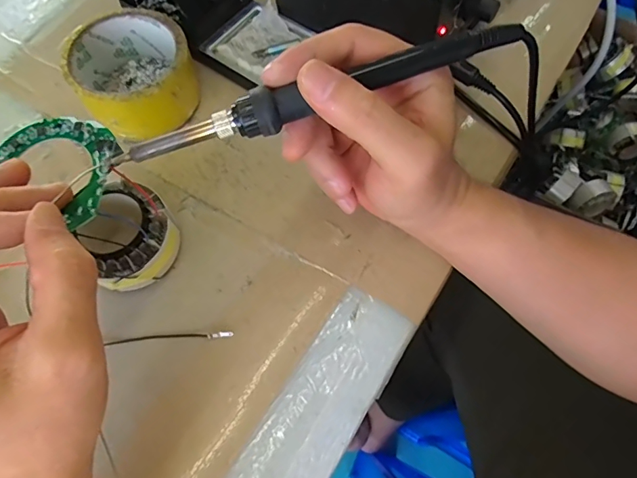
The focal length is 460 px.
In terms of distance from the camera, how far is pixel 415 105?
8.92 inches

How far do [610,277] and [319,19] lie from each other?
0.27 metres

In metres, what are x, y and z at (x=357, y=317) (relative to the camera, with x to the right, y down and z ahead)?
(0.025, 0.050, 0.291)

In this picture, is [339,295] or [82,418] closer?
[82,418]

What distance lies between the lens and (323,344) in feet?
0.93

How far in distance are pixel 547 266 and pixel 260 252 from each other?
179mm

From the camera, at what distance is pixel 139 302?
0.30 meters

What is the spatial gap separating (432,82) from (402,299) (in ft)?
0.45

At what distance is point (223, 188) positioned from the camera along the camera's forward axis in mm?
328

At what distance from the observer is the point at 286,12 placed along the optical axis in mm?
371

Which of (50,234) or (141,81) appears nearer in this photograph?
(50,234)

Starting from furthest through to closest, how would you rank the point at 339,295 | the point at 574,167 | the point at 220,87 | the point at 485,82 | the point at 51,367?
the point at 574,167 > the point at 220,87 > the point at 485,82 > the point at 339,295 > the point at 51,367

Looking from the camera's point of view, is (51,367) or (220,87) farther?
(220,87)

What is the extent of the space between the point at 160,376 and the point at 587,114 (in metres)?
0.86

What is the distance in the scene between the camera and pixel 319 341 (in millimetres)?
285

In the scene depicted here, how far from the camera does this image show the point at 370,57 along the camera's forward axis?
220 mm

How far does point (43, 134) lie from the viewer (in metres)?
0.23

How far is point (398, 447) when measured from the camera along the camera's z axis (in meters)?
0.95

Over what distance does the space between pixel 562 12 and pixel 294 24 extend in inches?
9.38

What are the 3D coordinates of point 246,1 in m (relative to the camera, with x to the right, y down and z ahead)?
(-0.059, -0.195, 0.376)

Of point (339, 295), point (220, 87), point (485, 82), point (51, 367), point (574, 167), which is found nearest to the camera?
point (51, 367)

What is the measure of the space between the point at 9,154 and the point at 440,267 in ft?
0.83

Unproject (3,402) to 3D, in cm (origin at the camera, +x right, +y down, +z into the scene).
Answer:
(-10.9, 5.7, 15.8)
